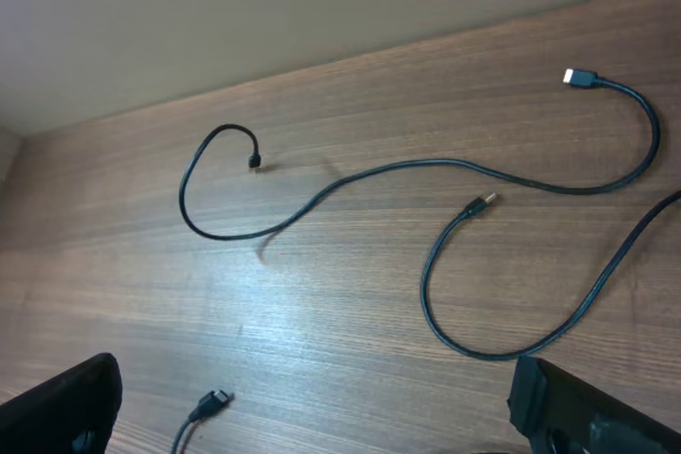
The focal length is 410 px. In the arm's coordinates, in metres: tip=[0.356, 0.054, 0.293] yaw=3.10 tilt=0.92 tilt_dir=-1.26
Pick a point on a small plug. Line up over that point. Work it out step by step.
Small plug: pixel (578, 77)
Going straight down, the gripper lands at: (469, 397)
Error right in the image ~ 0.143 m
Error up in the image ~ 0.291 m
Image right, in the arm's axes = (cos(yaw), sin(yaw)) = (cos(3.10), sin(3.10)) = (-0.999, 0.042)
Image up, in the arm's axes = (-sin(yaw), cos(yaw)) = (-0.042, -0.999)
Move = error right * image right + error up * image up = 0.143 * (-0.999, 0.042) + 0.291 * (-0.042, -0.999) = (-0.155, -0.285) m
Target = tip + move = (0.356, 0.054) + (-0.155, -0.285) = (0.201, -0.231) m
Distance to move = sqrt((-0.155)**2 + (-0.285)**2) = 0.324 m
Lined up already (within 0.02 m)? 0.324 >= 0.02, so no
